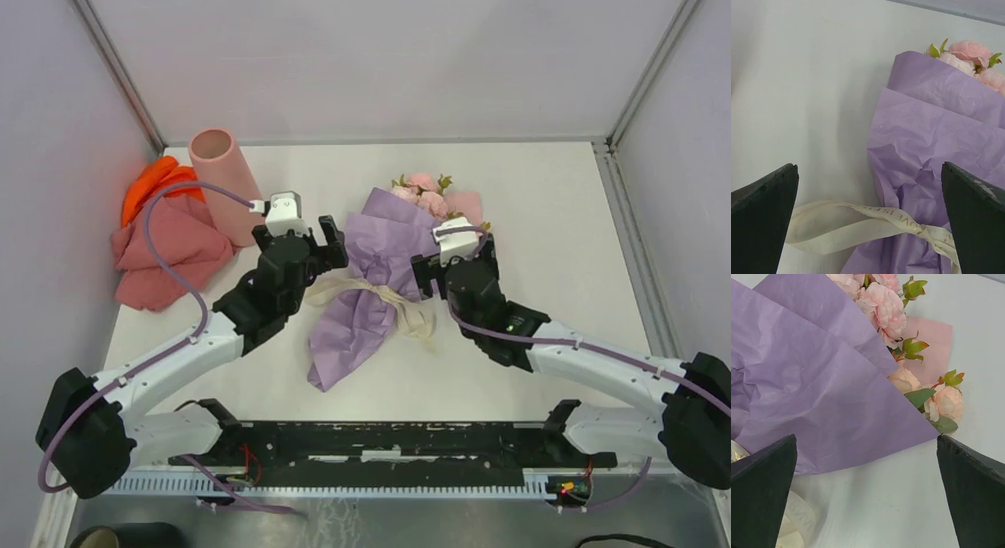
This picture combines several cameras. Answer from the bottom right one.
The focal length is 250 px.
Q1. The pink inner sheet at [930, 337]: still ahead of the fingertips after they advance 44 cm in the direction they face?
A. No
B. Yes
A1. A

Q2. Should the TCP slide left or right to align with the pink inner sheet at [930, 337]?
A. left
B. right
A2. B

